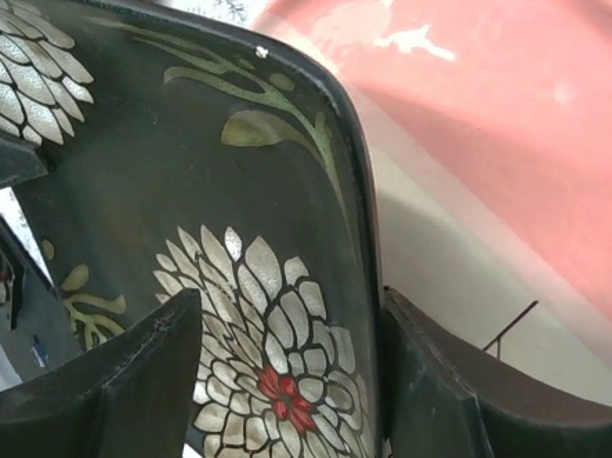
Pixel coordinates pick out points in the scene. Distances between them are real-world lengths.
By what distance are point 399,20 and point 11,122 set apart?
15.3 centimetres

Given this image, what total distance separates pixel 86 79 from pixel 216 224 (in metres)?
0.061

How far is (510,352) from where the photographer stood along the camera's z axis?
159 millimetres

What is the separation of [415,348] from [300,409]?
3.75 inches

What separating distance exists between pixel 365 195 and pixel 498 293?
7.5 centimetres

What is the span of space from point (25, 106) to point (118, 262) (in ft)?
0.233

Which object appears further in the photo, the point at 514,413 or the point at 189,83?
the point at 189,83

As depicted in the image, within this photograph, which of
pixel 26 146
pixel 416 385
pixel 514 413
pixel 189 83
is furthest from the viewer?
pixel 26 146

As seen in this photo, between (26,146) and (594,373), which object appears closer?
(594,373)

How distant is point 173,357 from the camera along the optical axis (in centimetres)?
10.9

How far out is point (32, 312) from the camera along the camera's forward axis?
0.472 metres

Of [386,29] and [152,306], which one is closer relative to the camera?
[386,29]

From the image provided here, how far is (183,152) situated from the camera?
0.160 metres

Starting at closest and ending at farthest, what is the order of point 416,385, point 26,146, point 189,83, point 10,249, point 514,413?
1. point 514,413
2. point 416,385
3. point 189,83
4. point 26,146
5. point 10,249

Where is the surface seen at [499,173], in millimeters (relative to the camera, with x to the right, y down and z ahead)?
(56, -16, 158)

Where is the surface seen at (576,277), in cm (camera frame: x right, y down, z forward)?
(7.2, 1.3, 14.5)

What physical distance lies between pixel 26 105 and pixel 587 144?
0.187 meters

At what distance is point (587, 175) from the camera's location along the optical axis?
141mm

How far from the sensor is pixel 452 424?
0.075 meters

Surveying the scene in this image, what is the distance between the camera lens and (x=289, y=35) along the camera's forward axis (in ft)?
0.670

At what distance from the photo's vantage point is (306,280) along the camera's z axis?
152mm

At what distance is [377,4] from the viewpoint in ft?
0.579

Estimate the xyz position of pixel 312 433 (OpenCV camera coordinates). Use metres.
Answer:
(0.002, 0.070, 0.184)
